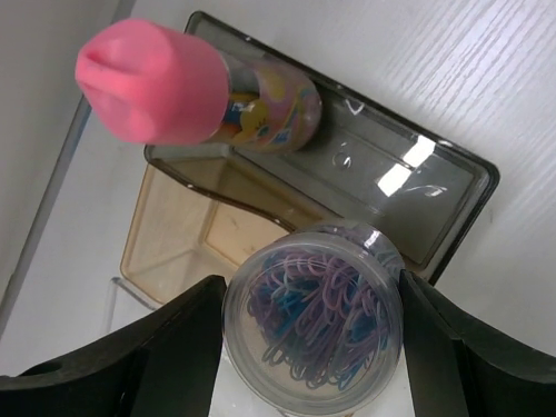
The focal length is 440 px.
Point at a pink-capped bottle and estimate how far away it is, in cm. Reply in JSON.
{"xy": [155, 82], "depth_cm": 13.8}
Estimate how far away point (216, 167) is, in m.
0.267
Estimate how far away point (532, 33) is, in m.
0.206
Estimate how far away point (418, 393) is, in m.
0.121
